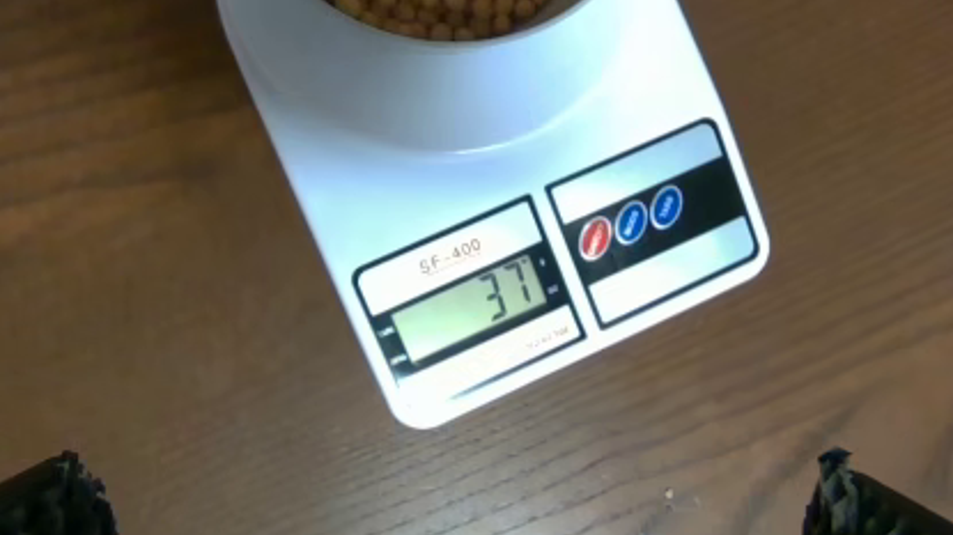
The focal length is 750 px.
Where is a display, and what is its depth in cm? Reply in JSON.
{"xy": [497, 295], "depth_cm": 25.9}
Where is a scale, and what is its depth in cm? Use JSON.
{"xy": [524, 246], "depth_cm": 26.0}
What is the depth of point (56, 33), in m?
0.263
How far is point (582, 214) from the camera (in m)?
0.263
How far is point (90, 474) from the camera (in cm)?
25.8
